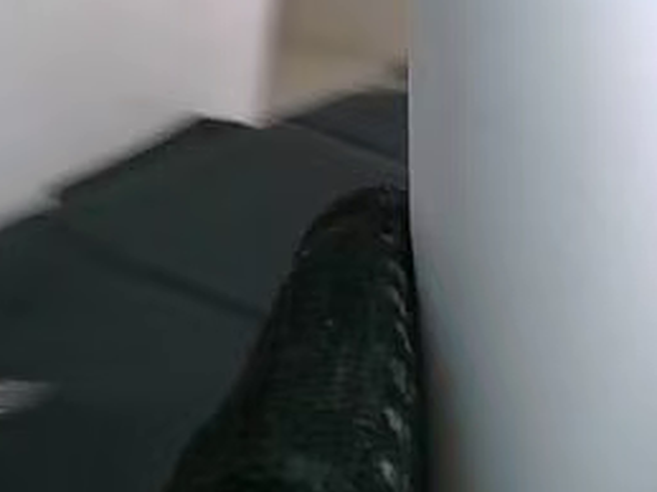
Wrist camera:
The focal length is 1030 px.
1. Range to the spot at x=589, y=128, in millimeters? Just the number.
71
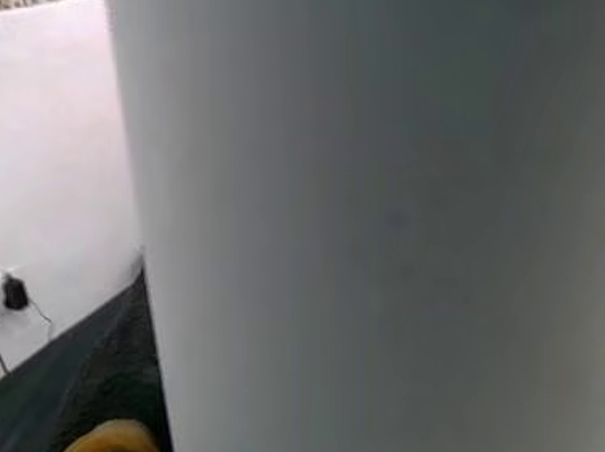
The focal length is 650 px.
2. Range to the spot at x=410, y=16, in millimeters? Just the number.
42
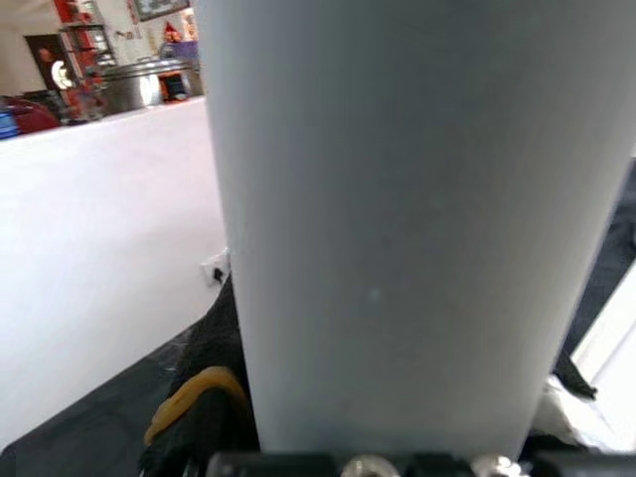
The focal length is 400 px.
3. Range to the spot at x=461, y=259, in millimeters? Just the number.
49
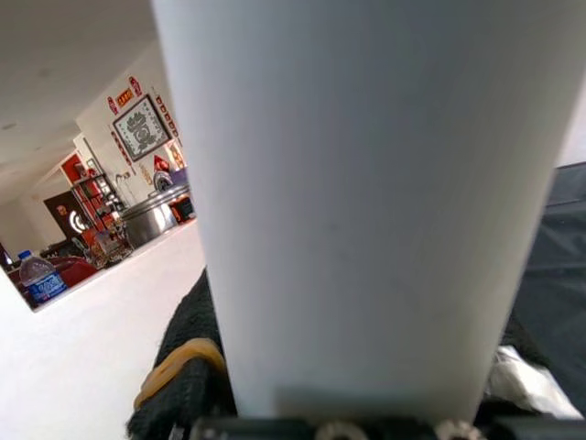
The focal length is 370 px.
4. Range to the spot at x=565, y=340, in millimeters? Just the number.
358
